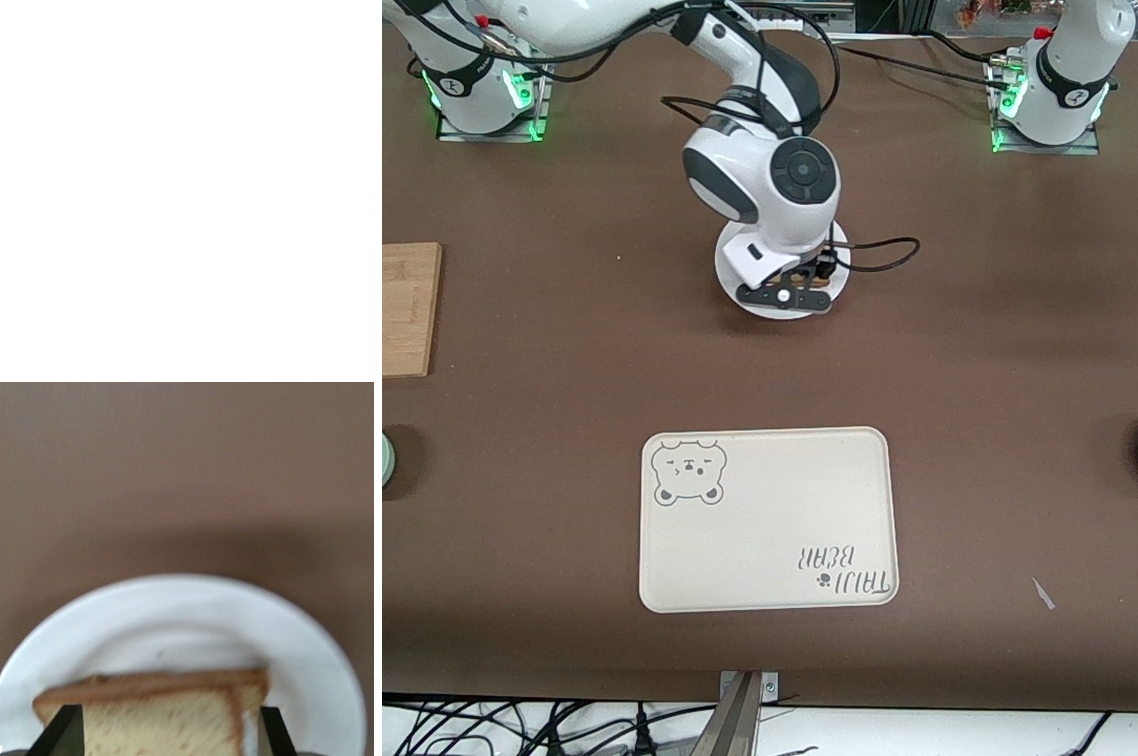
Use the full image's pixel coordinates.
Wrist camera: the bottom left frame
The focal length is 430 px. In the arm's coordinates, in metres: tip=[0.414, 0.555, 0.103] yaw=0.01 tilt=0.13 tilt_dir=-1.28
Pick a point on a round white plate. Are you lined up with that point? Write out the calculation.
Round white plate: at (177, 620)
Going straight down, the gripper lands at: (176, 632)
Gap right in the picture ≈ 0.001 m
Gap up in the picture ≈ 0.010 m
Picture right, in the arm's axes = (cos(yaw), sin(yaw)) = (cos(0.01), sin(0.01)) = (1.000, 0.010)
Picture up, in the arm's axes = (-sin(yaw), cos(yaw)) = (-0.010, 1.000)
Move = gap right · picture right + gap up · picture up = 0.001 · (1.000, 0.010) + 0.010 · (-0.010, 1.000) = (0.001, 0.010) m
Goal = tip + move = (0.414, 0.555) + (0.001, 0.010) = (0.415, 0.565) m
Distance to move = √(0.001² + 0.010²) = 0.010 m
Lined up (within 0.02 m)? 0.010 < 0.02, so yes
